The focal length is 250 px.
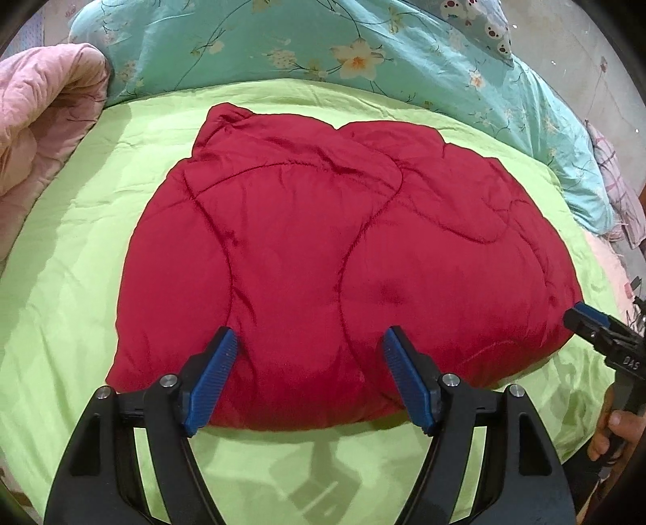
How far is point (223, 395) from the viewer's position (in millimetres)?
111

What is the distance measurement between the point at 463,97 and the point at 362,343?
64.8 cm

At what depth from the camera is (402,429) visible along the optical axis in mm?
163

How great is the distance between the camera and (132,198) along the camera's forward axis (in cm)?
25.3

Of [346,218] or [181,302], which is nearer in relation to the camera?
[181,302]

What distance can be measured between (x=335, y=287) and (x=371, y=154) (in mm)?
133

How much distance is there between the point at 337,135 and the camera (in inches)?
8.34

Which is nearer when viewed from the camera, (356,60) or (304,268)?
(304,268)

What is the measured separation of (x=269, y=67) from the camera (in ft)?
1.25

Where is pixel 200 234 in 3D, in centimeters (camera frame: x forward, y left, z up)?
(14.0, 6.7, 1.9)

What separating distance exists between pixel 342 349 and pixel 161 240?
0.13 metres

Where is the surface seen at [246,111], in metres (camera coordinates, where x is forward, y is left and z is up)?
(0.230, 0.072, 0.168)

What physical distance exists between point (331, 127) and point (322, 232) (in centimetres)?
14.7

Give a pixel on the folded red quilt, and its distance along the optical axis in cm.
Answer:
(323, 259), 13.3 cm

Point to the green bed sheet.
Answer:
(73,250)

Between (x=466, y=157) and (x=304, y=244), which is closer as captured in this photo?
(x=304, y=244)

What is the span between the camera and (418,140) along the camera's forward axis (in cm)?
22.8

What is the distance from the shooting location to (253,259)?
0.430ft

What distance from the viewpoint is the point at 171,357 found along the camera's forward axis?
10.8 centimetres
